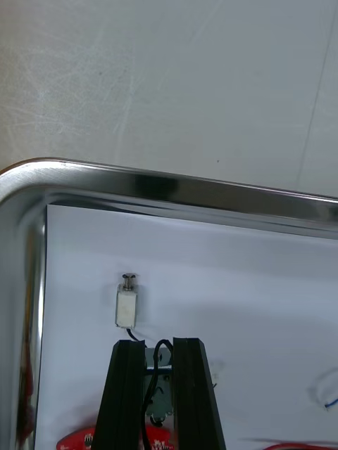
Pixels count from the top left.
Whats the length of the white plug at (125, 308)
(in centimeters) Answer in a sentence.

A ruler laid along the white plug at (125, 308) would read about 3 cm.

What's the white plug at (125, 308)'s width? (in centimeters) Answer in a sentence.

The physical width of the white plug at (125, 308) comes out to 1 cm.

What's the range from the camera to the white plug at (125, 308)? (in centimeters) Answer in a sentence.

From where the picture was taken, the white plug at (125, 308) is about 14 cm away.

